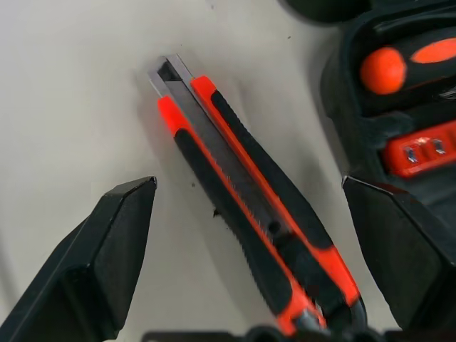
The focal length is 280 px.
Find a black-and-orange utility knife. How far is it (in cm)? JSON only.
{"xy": [308, 288], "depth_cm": 9.3}
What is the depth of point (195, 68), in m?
0.130
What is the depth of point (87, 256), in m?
0.059
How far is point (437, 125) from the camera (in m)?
0.125
